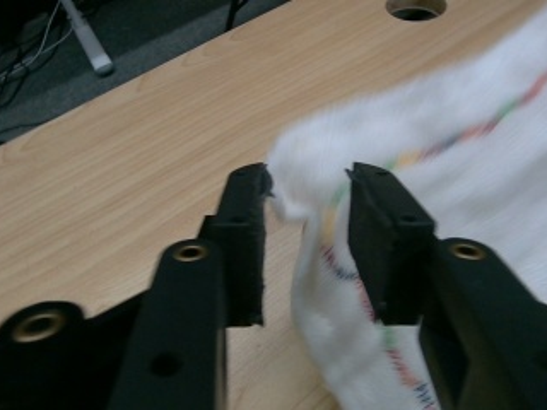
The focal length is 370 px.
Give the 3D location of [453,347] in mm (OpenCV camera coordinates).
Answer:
(33, 26, 67)

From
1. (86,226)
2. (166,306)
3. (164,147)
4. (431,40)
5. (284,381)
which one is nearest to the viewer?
(166,306)

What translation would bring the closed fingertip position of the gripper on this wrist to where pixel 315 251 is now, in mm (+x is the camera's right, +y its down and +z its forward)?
(1, 10, 14)

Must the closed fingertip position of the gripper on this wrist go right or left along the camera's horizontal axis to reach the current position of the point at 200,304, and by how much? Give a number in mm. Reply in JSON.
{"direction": "left", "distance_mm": 25}

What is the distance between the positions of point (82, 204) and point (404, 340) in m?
0.20

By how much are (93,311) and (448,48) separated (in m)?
0.29

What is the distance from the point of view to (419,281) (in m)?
0.07

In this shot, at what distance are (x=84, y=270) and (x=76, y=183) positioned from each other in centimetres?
6.7

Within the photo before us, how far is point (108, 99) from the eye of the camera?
286 millimetres

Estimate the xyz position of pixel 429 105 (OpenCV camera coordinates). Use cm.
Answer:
(6.3, -4.1, 14.8)

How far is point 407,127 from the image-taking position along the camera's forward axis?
142 mm

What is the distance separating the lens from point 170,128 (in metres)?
0.26

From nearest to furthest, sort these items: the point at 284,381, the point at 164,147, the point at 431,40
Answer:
the point at 284,381 → the point at 164,147 → the point at 431,40

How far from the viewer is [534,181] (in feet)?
0.52

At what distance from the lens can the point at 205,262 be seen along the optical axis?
6.9 centimetres

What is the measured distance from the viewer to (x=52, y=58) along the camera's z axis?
1570 millimetres

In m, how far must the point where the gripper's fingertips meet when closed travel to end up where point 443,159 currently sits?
0.06

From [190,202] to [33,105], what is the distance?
1.51 meters

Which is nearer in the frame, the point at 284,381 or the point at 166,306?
the point at 166,306

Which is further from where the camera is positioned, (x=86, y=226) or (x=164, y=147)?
(x=164, y=147)

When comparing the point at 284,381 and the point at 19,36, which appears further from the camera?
the point at 19,36

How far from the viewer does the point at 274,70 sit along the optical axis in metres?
0.28

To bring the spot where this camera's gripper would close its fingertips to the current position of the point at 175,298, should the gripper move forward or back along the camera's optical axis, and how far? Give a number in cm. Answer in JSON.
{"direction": "back", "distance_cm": 5.2}

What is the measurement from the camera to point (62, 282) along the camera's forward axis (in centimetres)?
20.3

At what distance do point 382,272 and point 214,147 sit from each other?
0.19 m

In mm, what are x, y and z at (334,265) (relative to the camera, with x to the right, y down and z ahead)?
(21, 21, 126)
